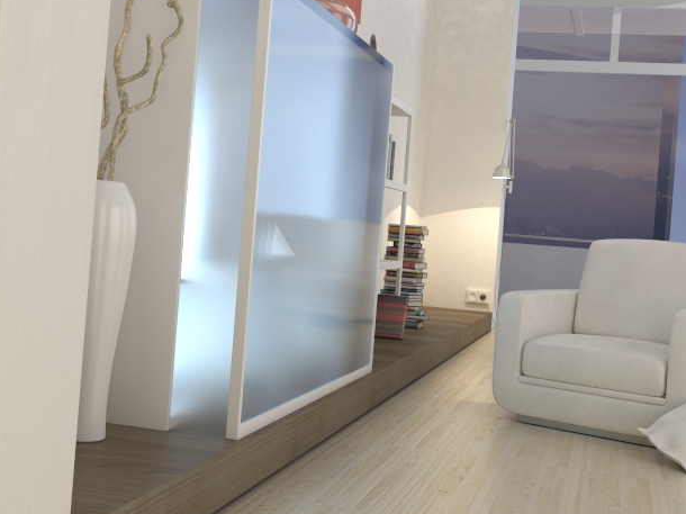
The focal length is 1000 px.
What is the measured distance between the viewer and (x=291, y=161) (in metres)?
3.21

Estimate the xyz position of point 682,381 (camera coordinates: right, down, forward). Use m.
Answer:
(1.37, 0.50, 4.03)

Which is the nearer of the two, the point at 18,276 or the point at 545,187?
the point at 18,276

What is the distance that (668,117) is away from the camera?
1820 cm

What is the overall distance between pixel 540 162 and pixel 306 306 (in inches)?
537

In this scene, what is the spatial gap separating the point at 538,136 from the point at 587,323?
12085 mm

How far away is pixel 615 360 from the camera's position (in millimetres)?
4189

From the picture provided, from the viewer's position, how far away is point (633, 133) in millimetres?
17359

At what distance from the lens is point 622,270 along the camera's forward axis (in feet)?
15.8

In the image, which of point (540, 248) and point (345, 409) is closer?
point (345, 409)

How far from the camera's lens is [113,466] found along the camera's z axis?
8.33 feet

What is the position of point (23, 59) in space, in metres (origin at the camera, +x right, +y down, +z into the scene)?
(-0.54, -0.34, 1.69)

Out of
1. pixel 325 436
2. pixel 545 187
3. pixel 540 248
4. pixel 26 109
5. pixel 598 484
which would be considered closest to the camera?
pixel 26 109

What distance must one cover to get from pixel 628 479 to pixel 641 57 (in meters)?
15.6

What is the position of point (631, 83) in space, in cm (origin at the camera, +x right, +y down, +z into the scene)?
(504, -302, 1728)

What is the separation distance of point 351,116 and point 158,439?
1.56 metres

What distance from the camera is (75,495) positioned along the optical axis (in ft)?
7.41

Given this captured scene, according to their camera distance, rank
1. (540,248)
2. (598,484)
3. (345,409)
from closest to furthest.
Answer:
(598,484) → (345,409) → (540,248)

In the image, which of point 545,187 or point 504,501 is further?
point 545,187

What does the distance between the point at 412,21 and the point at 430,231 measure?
1.92m

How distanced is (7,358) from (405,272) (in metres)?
5.15

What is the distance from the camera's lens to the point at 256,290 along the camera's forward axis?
299 centimetres

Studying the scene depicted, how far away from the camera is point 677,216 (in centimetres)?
1083
